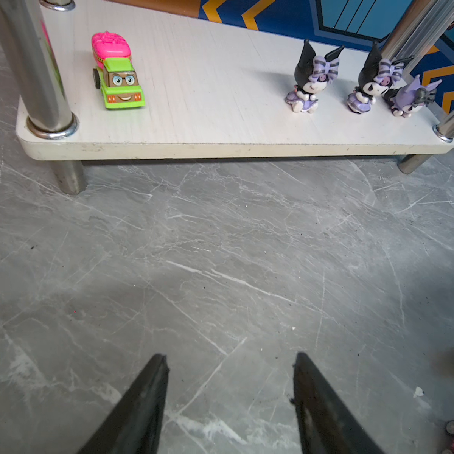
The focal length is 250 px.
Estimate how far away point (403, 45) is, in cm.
44.0
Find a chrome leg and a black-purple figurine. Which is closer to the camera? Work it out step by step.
Chrome leg: pixel (67, 169), depth: about 20.2 cm
Black-purple figurine: pixel (316, 70), depth: about 23.6 cm
Compare the depths: 20.2 < 23.6
Answer: chrome leg
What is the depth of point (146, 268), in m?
0.215
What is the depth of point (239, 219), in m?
0.267
